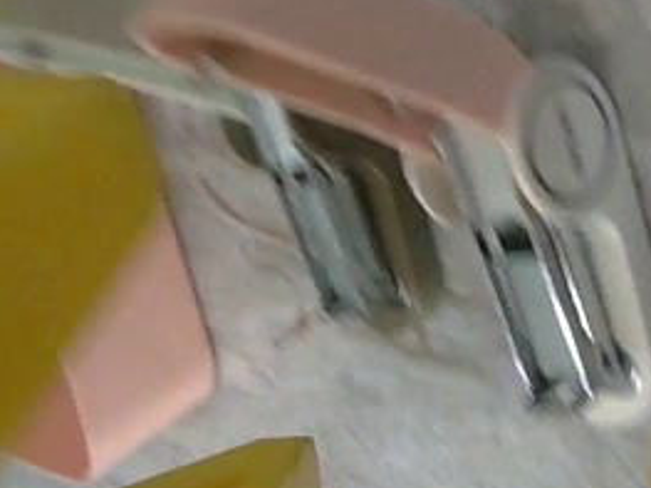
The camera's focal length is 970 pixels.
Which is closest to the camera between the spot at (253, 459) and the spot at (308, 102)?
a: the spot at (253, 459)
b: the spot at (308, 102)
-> a: the spot at (253, 459)
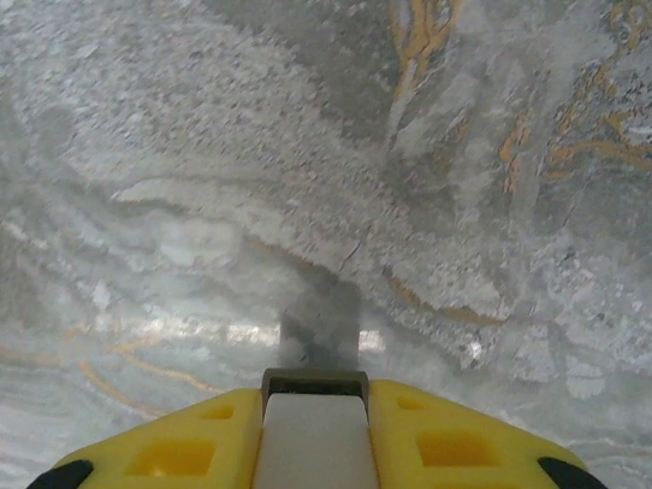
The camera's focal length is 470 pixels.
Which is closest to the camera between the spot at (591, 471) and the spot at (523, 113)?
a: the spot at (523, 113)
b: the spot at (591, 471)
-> a: the spot at (523, 113)
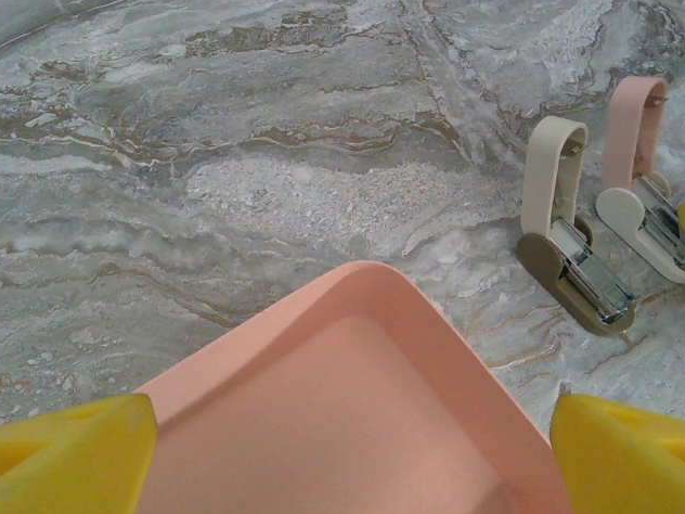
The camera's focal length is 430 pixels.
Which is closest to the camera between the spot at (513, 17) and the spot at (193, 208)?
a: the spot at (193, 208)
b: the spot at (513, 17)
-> a: the spot at (193, 208)
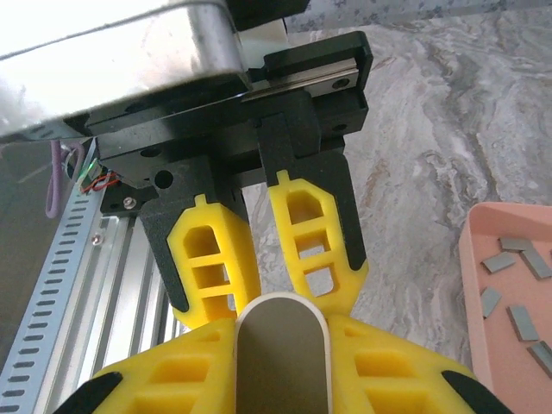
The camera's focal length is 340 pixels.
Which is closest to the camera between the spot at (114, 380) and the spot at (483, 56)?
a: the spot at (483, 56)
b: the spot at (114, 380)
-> b: the spot at (114, 380)
